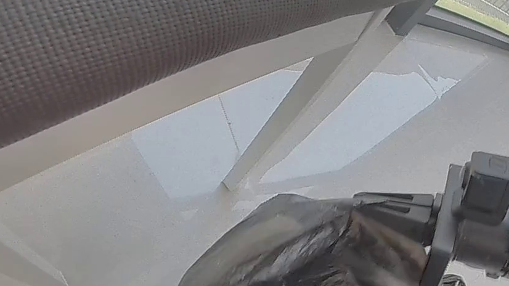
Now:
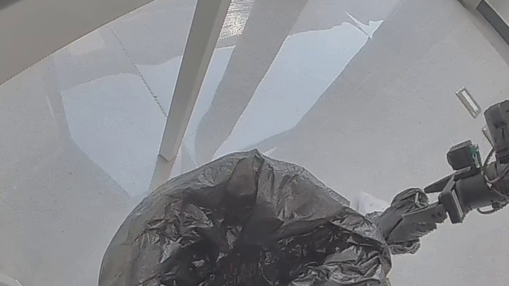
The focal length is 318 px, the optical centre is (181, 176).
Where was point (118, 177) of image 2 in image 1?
[174, 195]
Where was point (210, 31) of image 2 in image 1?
[314, 89]
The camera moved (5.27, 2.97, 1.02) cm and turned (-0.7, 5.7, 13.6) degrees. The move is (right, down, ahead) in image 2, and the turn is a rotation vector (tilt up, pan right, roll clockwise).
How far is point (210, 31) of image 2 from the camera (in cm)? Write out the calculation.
Same point in image 1: (314, 89)
Lens distortion: too large to triangulate
Depth: about 31.3 cm
